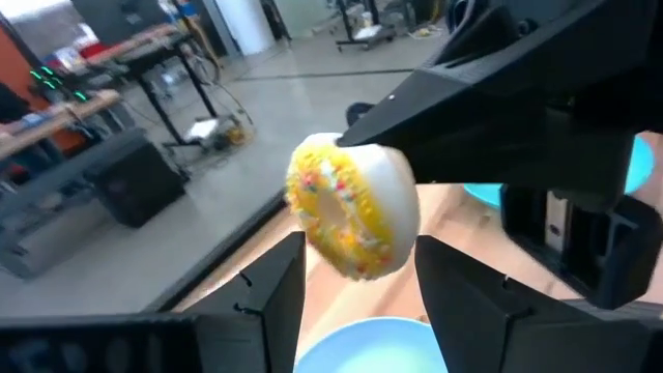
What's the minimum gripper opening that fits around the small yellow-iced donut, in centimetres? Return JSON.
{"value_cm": 4.1}
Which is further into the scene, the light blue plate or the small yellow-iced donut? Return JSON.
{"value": "light blue plate"}
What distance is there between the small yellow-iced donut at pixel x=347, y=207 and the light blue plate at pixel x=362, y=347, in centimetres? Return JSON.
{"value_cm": 24.9}
